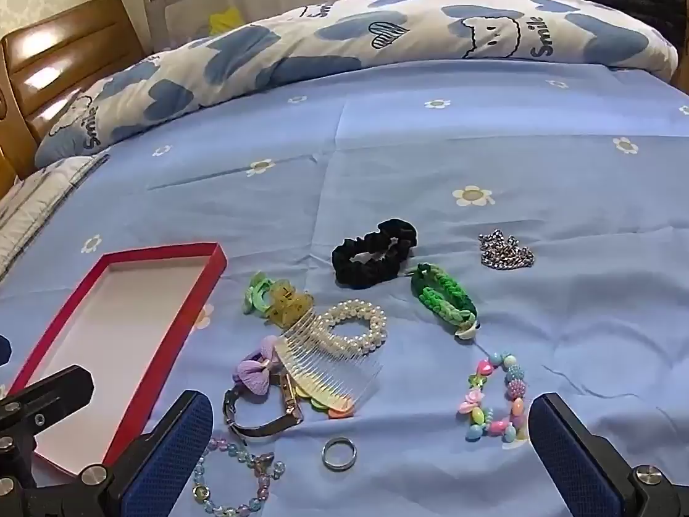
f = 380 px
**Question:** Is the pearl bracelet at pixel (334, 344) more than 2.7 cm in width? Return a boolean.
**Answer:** True

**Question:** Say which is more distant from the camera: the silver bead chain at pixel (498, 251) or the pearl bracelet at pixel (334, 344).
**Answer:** The silver bead chain.

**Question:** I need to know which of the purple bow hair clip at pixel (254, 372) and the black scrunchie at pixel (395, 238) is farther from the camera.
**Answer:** The black scrunchie.

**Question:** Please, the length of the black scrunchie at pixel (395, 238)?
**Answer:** 8.6 cm.

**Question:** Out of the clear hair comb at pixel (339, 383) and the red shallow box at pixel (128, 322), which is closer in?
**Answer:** The clear hair comb.

